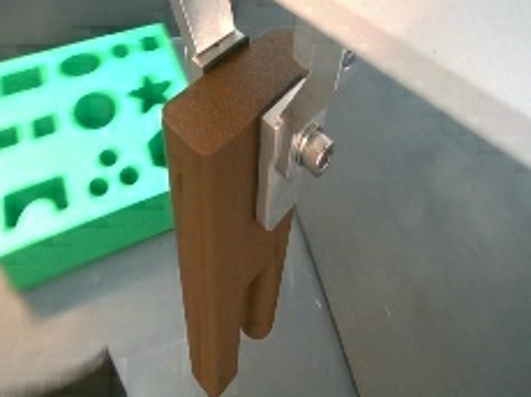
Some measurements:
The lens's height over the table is 0.33 m.
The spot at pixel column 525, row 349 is 0.10 m above the table.
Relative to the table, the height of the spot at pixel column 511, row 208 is 0.13 m.
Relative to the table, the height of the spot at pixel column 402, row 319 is 0.05 m.
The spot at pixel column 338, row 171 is 0.05 m above the table.
